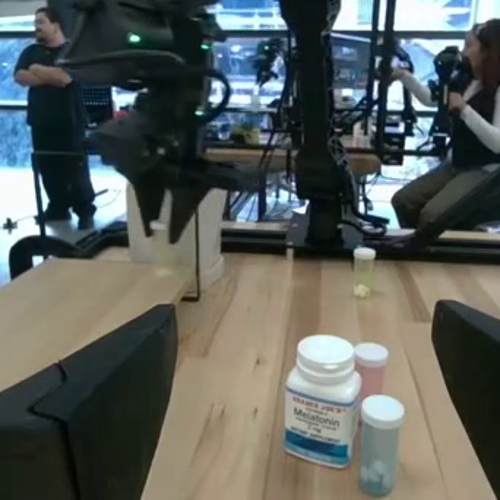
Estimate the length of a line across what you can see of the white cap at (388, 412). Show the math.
Actual size: about 2.6 cm
Endpoints: (361, 412), (404, 412)
Size in pixels = 404 - 361 = 43 px
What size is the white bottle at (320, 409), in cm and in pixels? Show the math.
Actual size: about 8.9 cm
Endpoints: (314, 461), (329, 336)
Size in pixels = sqrt((329 - 314)^2 + (461 - 336)^2) = 126 px
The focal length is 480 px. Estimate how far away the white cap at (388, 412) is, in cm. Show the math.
Distance = focal length * actual size / size in pixels = 480 * 2.6 / 43 = 29.0 cm
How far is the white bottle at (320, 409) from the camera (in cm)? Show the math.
Distance = focal length * actual size / size in pixels = 480 * 8.9 / 126 = 33.9 cm
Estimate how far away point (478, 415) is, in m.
0.088
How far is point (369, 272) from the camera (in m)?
0.643
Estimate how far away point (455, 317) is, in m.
0.096
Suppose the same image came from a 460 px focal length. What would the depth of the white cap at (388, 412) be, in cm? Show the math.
Distance = focal length * actual size / size in pixels = 460 * 2.6 / 43 = 27.8 cm
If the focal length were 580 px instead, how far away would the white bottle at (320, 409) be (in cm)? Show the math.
Distance = focal length * actual size / size in pixels = 580 * 8.9 / 126 = 41.0 cm
